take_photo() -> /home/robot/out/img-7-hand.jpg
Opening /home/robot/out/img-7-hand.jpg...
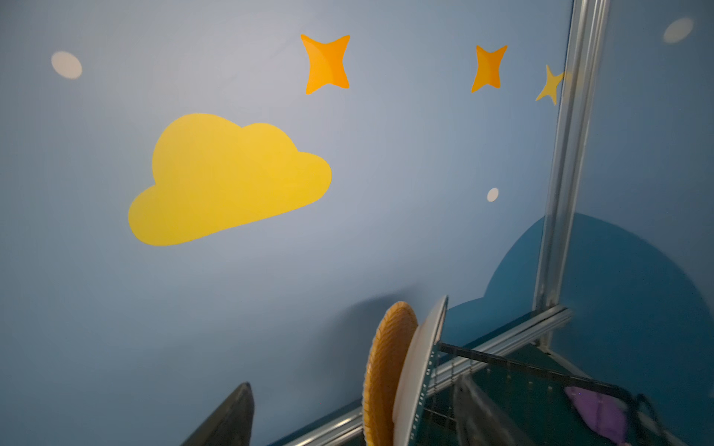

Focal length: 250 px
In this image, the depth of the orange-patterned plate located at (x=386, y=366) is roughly 28.4 cm.
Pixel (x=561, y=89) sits 44.2 cm from the camera.
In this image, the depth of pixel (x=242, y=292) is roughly 36.7 cm.
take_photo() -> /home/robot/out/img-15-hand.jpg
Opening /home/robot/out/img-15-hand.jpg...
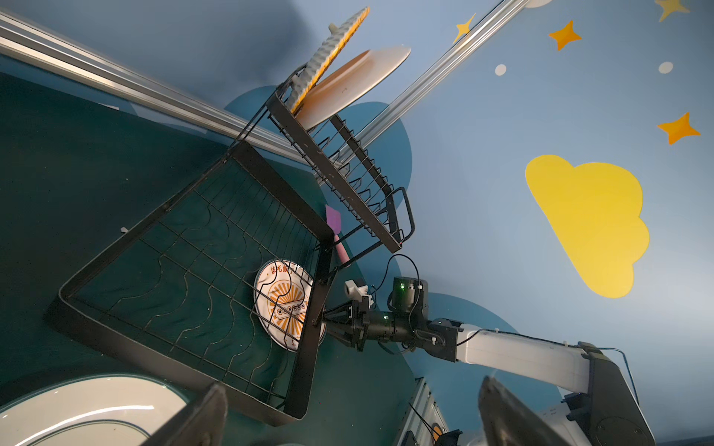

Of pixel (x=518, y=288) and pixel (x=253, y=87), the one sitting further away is pixel (x=518, y=288).
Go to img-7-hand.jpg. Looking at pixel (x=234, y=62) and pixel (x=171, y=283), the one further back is pixel (x=171, y=283).
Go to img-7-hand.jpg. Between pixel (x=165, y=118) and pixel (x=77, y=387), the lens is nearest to pixel (x=165, y=118).
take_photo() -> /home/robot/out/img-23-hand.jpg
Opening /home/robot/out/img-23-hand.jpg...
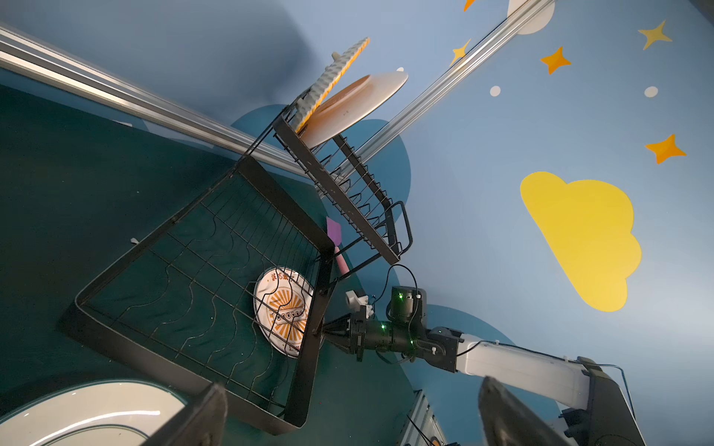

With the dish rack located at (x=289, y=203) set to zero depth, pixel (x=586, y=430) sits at -27.5 cm.
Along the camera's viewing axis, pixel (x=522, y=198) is 67.0 cm out.
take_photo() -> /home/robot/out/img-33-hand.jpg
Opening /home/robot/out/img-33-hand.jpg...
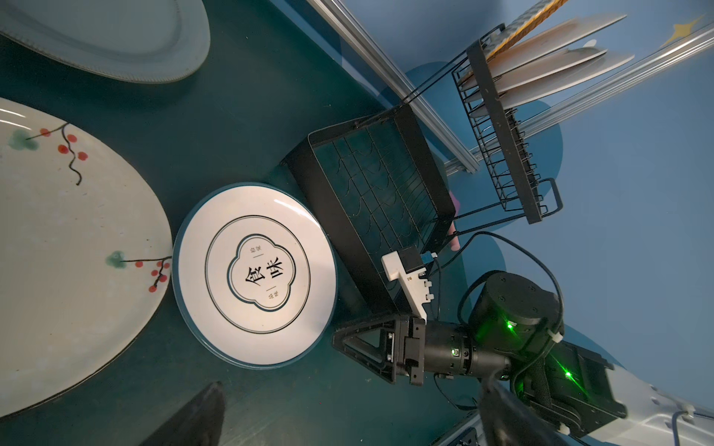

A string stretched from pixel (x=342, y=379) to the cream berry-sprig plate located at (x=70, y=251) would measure 30.7 cm.
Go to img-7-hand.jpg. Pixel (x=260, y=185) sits 32.8 cm from the camera.
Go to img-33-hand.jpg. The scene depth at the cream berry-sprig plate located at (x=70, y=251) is 18.8 cm.
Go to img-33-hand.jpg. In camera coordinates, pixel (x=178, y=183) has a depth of 25.8 cm.
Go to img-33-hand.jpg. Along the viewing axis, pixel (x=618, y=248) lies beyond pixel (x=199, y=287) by 36.7 cm.
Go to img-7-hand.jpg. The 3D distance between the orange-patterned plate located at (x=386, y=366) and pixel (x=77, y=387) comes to 41.1 cm.
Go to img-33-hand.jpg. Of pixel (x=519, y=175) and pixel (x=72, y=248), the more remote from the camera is pixel (x=519, y=175).
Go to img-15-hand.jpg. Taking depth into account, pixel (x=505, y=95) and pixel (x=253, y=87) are 62.7 cm apart.
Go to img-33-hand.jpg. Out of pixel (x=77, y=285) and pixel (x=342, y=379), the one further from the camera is pixel (x=342, y=379).
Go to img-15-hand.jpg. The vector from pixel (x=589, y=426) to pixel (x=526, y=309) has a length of 39.7 cm.
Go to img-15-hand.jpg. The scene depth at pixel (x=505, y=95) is 65.6 cm.
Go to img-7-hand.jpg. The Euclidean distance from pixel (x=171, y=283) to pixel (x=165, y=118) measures 18.8 cm.
